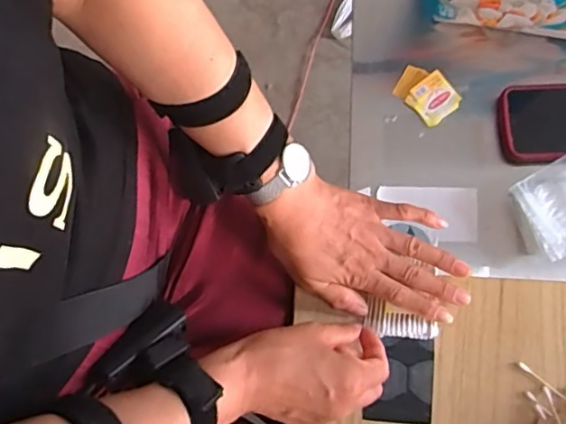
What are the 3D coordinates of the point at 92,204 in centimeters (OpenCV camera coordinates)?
(-12.9, -0.5, 38.3)

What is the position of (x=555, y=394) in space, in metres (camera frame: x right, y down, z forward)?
(0.242, 0.163, 0.491)

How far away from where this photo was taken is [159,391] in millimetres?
377

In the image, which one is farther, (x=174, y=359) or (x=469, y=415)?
(x=469, y=415)

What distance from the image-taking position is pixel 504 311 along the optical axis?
1.673ft

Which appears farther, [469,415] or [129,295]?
[469,415]

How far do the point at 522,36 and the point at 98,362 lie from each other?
0.57 metres

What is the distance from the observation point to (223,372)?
1.290 feet

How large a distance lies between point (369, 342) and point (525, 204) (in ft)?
0.74

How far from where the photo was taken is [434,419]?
1.607ft

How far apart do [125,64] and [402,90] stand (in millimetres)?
345

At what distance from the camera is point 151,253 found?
427 mm

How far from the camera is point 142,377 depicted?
393 mm

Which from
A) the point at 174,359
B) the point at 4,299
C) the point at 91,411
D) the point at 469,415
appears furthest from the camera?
the point at 469,415

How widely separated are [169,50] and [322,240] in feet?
0.65

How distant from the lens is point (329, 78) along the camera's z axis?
117.2cm

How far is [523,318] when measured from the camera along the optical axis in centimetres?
50.9

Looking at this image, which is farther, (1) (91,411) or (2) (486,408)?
(2) (486,408)

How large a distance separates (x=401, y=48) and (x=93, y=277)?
49.0 cm

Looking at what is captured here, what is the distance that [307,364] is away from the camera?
412 mm

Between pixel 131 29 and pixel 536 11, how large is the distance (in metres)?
0.43

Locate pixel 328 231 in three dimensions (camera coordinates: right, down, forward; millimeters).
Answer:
(38, 16, 472)

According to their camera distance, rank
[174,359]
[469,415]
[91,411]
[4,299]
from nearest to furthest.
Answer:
[4,299] → [91,411] → [174,359] → [469,415]
